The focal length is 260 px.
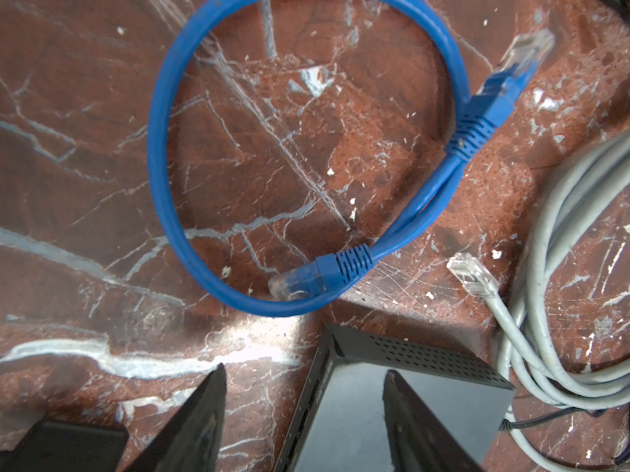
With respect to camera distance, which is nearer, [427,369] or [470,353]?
[427,369]

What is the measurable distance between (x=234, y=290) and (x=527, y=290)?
0.460 feet

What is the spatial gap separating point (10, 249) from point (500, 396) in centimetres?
21.3

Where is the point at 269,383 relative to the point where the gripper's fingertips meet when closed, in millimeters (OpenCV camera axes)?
(-17, 16, 33)

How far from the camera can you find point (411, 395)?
80 mm

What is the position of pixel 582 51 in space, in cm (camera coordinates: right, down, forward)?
(12.7, -8.2, 13.1)

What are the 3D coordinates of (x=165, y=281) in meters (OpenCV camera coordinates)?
(-0.060, 0.017, 0.104)

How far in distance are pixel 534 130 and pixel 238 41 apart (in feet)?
0.463

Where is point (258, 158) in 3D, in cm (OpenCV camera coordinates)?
(-2.2, -2.8, 10.2)

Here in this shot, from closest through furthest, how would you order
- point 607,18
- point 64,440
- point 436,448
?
point 436,448 < point 64,440 < point 607,18

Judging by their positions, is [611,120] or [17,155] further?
[611,120]

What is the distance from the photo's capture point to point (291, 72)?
0.099m

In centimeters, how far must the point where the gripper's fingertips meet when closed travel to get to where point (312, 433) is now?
3.1

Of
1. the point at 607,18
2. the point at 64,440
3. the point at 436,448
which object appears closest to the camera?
the point at 436,448

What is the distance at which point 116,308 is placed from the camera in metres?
0.101

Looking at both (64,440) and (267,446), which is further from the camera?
(267,446)

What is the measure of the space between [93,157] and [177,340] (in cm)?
7.2

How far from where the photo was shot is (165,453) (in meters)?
0.059

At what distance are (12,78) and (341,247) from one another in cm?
12.5

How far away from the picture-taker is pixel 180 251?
0.300 ft

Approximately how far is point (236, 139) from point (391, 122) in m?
0.065

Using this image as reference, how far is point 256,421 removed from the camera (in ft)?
0.425

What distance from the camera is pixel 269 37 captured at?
94mm

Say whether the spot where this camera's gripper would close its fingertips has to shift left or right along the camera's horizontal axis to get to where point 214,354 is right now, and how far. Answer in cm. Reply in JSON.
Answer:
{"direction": "left", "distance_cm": 4.0}

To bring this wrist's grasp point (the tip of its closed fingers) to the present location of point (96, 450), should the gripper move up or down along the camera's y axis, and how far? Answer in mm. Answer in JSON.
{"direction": "down", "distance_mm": 29}

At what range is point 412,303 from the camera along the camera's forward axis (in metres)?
0.138

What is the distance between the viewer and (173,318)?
4.24 inches
